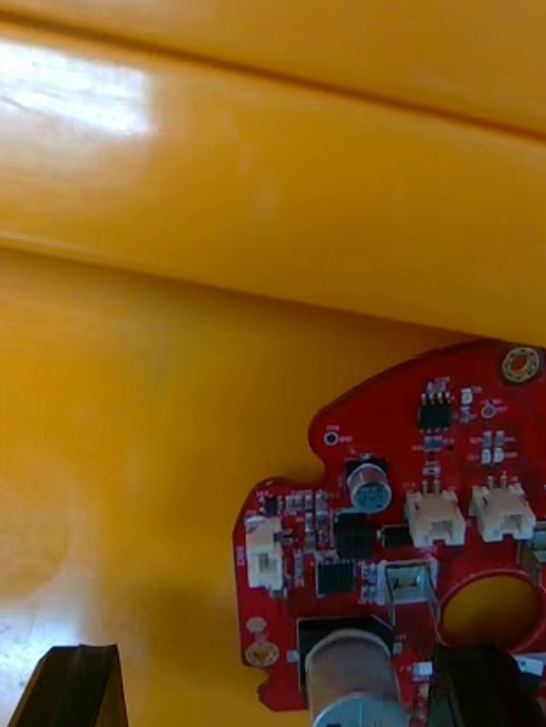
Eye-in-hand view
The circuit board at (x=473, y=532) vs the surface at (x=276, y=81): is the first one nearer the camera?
No
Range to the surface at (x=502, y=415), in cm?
10.9 centimeters
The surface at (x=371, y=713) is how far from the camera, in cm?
11.1 centimeters
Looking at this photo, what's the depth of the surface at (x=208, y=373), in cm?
11.7 centimeters
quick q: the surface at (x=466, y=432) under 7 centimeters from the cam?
No
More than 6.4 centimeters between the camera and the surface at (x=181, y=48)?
No
